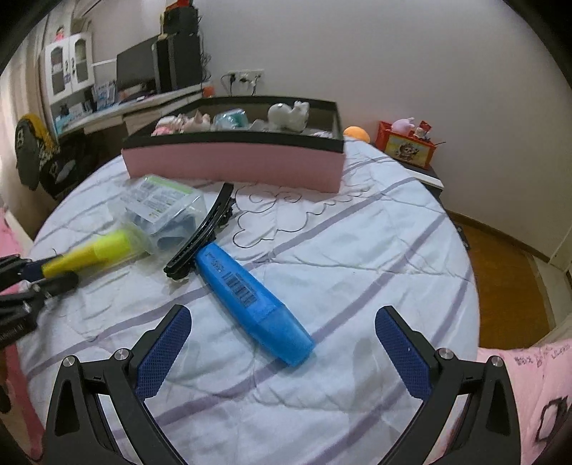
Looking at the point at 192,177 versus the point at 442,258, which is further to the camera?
the point at 192,177

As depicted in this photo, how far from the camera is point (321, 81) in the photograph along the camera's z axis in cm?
100.7

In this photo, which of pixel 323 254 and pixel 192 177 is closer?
pixel 323 254

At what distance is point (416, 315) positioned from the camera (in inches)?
4.84

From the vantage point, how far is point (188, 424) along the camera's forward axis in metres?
0.077

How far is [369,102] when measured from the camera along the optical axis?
1020mm

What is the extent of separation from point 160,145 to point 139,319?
0.635 feet

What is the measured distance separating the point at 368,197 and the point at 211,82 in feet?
4.853

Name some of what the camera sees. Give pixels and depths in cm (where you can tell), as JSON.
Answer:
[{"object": "clear plastic case", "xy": [161, 204]}, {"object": "black hair clip", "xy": [204, 233], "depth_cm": 15.5}, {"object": "blue highlighter", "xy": [250, 300], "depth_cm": 11.8}, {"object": "red box", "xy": [408, 148], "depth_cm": 96.4}]

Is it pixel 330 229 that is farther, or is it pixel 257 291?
pixel 330 229

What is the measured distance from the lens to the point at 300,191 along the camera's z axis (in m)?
0.216

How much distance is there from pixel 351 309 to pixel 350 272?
2.9 centimetres

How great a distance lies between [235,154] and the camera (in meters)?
0.207

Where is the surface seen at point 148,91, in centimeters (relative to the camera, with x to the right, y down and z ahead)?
(-92.6, -107.1, 104.1)

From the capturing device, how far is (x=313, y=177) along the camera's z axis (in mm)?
211

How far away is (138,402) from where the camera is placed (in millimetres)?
41

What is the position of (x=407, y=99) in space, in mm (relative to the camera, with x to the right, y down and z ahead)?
(741, -853, 923)

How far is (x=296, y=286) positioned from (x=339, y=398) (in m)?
0.075
